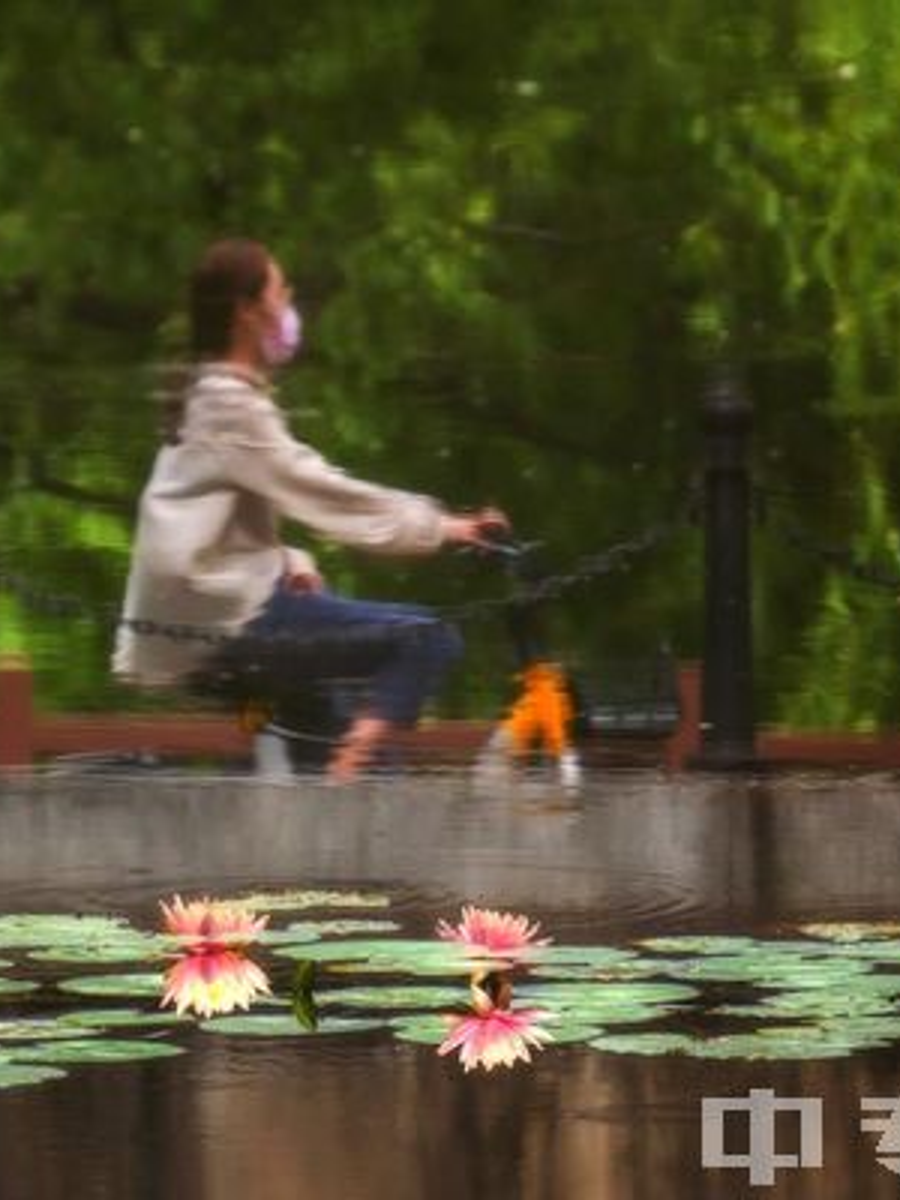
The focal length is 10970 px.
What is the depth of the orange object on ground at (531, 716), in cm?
2573.4
